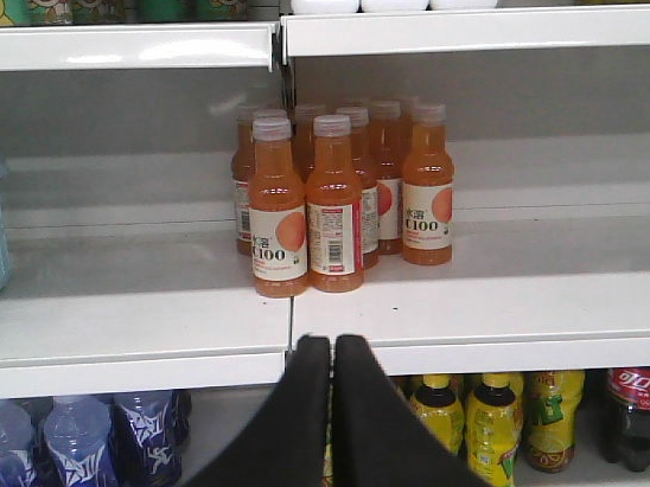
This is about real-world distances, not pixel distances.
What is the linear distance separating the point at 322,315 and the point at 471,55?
1.432ft

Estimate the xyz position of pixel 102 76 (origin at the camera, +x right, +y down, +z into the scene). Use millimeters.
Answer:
(-301, -227, 797)

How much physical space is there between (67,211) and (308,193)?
422mm

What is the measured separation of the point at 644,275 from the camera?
2.267 ft

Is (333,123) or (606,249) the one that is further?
(606,249)

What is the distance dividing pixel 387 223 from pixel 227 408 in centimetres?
42.7

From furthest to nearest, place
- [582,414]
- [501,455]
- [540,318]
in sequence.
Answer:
[582,414] → [501,455] → [540,318]

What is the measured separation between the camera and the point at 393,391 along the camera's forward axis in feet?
0.306

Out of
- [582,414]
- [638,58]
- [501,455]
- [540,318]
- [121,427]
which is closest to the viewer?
[540,318]

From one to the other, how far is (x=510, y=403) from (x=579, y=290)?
150mm

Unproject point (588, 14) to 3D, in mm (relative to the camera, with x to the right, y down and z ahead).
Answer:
(205, -178, 452)

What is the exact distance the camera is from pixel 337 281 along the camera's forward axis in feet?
2.179

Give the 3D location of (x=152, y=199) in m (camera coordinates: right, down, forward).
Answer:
(-0.253, -0.064, 0.862)

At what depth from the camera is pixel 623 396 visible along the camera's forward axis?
76.4cm

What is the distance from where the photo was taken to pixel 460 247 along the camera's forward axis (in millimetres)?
788

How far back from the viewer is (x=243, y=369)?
22.17 inches

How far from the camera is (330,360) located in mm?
103

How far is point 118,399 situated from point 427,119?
50.1 cm

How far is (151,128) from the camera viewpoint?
828 mm

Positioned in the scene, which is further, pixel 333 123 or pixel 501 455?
pixel 501 455

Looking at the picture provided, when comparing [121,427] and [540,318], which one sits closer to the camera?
[540,318]

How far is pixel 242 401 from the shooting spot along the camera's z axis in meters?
0.970
